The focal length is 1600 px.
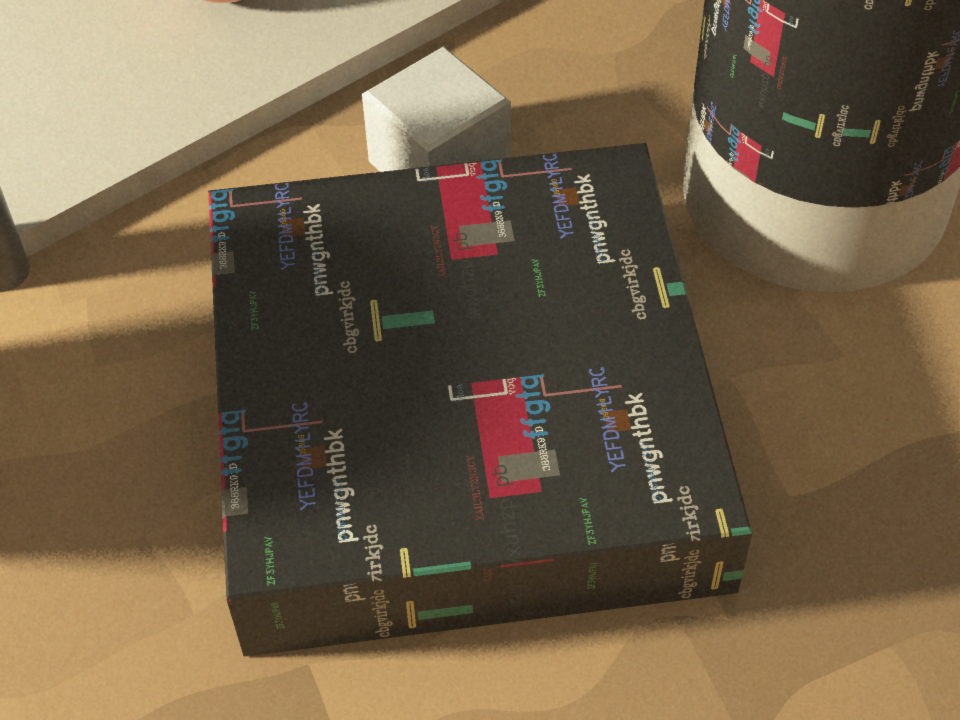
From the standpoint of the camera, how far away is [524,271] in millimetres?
470

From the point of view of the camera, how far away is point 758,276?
0.511 metres

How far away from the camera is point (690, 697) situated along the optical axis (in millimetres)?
426

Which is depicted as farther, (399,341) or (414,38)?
(414,38)

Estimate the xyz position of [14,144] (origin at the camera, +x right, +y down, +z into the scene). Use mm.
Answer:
(-156, -72, 536)

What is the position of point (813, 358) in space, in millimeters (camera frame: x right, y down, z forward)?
(102, 0, 492)

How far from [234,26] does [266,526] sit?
222 mm

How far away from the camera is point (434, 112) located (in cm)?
51.0

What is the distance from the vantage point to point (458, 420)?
439mm

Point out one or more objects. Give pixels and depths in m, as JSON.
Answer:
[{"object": "box", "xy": [462, 402], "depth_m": 0.443}]

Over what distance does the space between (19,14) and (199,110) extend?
0.086m

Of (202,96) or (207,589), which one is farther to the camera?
(202,96)

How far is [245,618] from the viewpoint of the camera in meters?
0.417

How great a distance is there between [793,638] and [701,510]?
0.156 ft

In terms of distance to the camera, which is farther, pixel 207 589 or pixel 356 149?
pixel 356 149

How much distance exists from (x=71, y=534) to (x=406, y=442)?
0.340ft

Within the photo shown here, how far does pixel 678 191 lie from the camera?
53.4 cm

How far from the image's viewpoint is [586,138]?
1.802 feet
